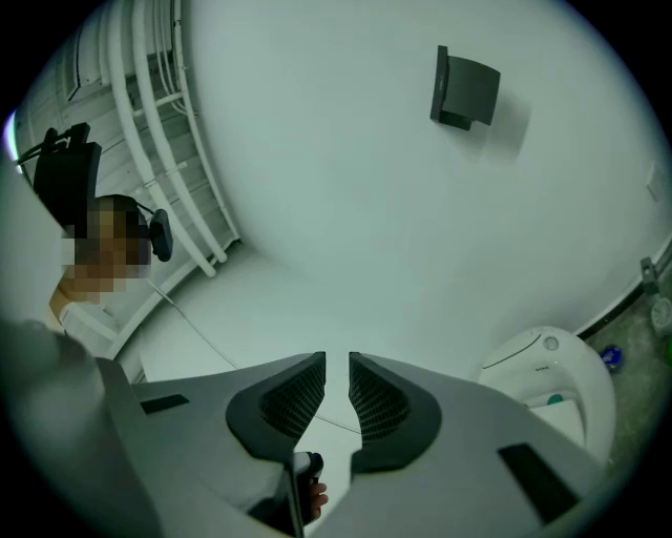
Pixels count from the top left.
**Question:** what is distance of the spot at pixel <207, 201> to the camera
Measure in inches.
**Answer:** The depth is 56.9 in.

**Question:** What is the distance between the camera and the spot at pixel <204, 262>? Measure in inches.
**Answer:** That's 53.0 in.

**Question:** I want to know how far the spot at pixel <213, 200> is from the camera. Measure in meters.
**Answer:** 1.498 m from the camera.

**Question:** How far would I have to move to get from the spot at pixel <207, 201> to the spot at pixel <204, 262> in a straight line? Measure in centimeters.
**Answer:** Best guess: 72.5 cm.

